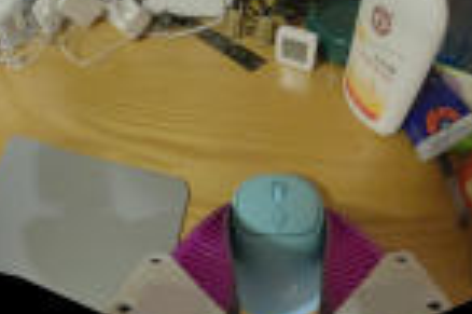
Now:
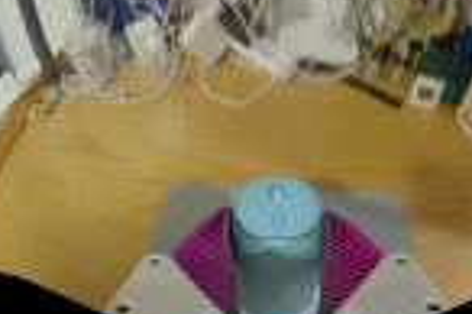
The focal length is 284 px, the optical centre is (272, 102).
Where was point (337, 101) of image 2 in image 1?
[177, 59]
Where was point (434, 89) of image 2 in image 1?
[305, 42]
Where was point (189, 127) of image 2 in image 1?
[41, 87]
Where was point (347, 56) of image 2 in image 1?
[214, 8]
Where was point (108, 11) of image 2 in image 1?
out of view
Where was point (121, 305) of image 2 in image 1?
on the gripper
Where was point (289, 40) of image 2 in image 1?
out of view
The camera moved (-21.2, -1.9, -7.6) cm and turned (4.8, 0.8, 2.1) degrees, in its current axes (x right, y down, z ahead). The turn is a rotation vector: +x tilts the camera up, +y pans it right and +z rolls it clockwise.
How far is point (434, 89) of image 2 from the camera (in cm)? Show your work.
In image 1: (305, 42)
Lens distortion: too large to triangulate
Depth: about 37.2 cm
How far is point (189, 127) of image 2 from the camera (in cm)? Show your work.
In image 1: (41, 87)
Lens distortion: too large to triangulate
Depth: about 36.3 cm
